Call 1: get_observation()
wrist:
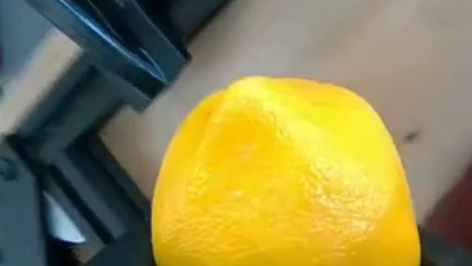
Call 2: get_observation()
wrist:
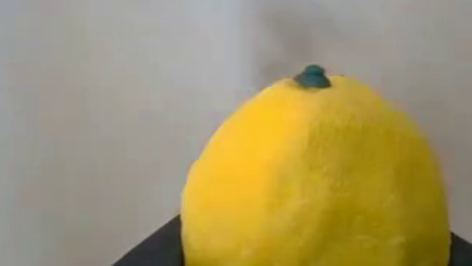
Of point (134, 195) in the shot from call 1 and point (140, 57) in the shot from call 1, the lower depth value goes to point (140, 57) in the shot from call 1.
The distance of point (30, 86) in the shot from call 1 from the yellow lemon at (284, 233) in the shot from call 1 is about 5.6 inches.
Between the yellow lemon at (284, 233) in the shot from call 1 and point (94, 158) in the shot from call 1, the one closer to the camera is the yellow lemon at (284, 233) in the shot from call 1.
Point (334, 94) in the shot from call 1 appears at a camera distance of 3.3 inches.
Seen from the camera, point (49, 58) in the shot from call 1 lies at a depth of 6.8 inches.
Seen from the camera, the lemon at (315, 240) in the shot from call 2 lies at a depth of 2.4 inches.
